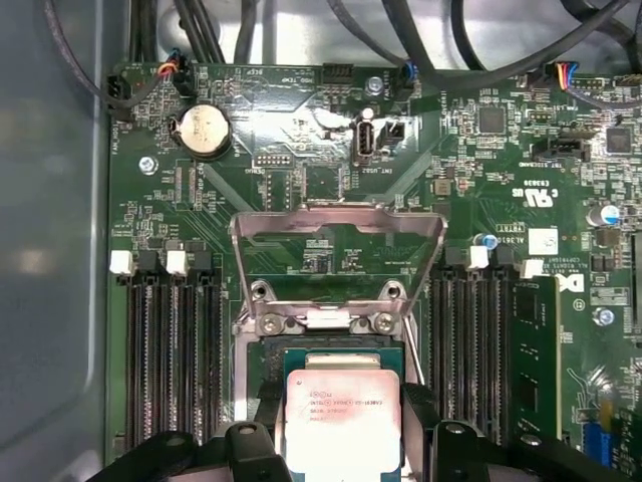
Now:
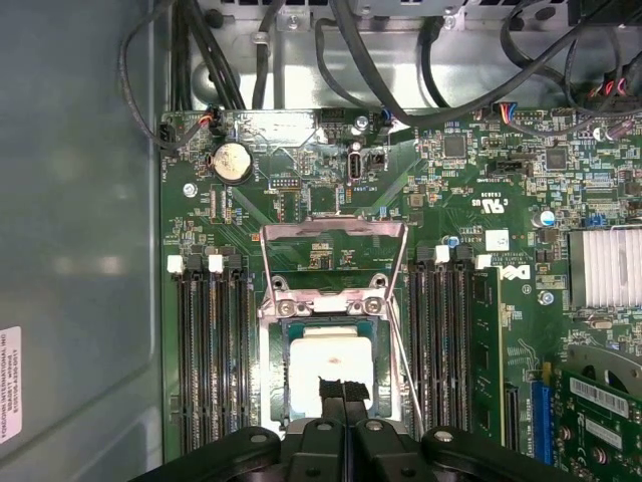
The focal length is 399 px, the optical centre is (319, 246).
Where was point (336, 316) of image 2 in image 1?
[336, 335]
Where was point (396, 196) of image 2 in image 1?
[416, 181]
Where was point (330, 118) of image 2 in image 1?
[334, 78]
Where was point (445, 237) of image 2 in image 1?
[479, 236]
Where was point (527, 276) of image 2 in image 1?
[579, 288]
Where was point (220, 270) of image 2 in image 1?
[182, 271]
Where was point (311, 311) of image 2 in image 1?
[303, 328]
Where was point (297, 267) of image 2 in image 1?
[286, 270]
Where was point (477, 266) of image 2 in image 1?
[524, 275]
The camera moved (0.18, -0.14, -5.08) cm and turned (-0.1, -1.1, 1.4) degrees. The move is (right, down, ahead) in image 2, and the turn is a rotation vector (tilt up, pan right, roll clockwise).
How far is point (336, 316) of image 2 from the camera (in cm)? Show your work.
Match in image 1: (336, 335)
Lens distortion: small
With the camera's turn undone = (336, 335) rotated by (0.1, 1.1, -1.4) degrees = (346, 334)
Disparity in y = 334 - 316 = 18 px
Pixels from centre = 334 - 246 = 88 px
Depth = (focal length · move down - pixels from centre · move ahead) / disparity = (399 · (-0.14) - 88 · (-5.08)) / 18 = (-55.86 - (-447.04)) / 18 = 391.18 / 18 = 21.7 cm
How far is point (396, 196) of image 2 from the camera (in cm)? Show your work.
Match in image 1: (416, 181)
Lens distortion: small
With the camera's turn undone = (416, 181) rotated by (0.1, 1.1, -1.4) degrees = (423, 178)
Disparity in x = 423 - 396 = 27 px
Pixels from centre = 423 - 319 = 104 px
Depth = (focal length · move right - pixels from centre · move ahead) / disparity = (399 · 0.18 - 104 · (-5.08)) / 27 = (71.82 - (-528.32)) / 27 = 600.14 / 27 = 22.2 cm
